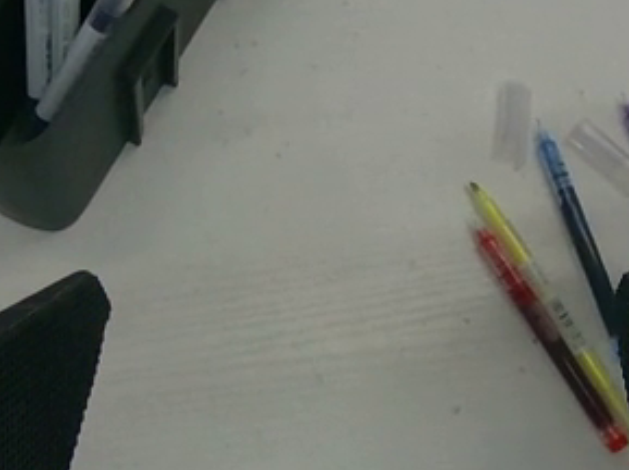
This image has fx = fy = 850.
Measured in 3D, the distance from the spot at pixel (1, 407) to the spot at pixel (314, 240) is 27 cm.
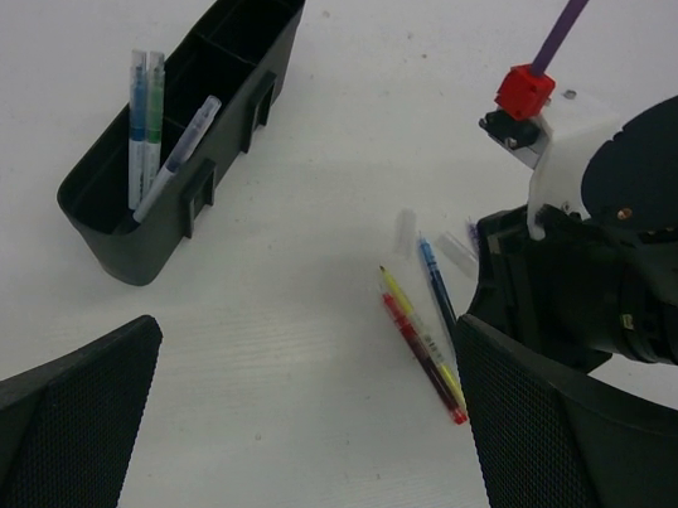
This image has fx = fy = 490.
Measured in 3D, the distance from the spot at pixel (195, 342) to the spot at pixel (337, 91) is 27 cm.
